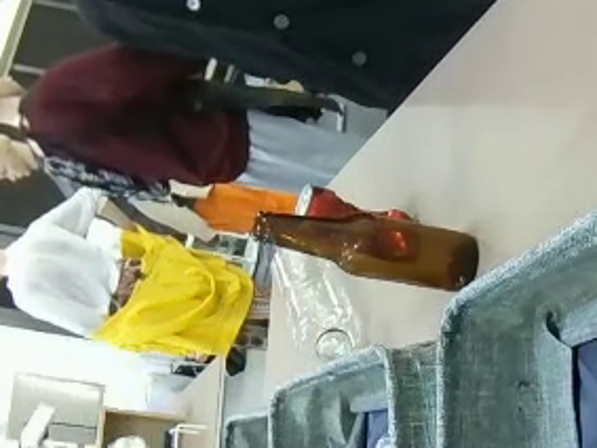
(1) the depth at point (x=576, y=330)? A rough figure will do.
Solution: 47 cm
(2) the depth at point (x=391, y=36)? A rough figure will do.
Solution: 87 cm
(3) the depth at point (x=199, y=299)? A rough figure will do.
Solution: 286 cm
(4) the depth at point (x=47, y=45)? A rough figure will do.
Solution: 618 cm
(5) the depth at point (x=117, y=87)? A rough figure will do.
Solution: 204 cm
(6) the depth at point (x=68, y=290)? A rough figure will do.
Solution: 263 cm
